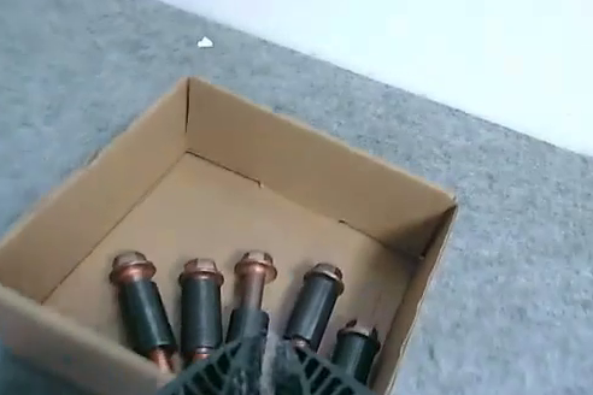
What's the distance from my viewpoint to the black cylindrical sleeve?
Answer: 23.7 cm
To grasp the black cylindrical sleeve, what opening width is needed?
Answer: 1.7 cm
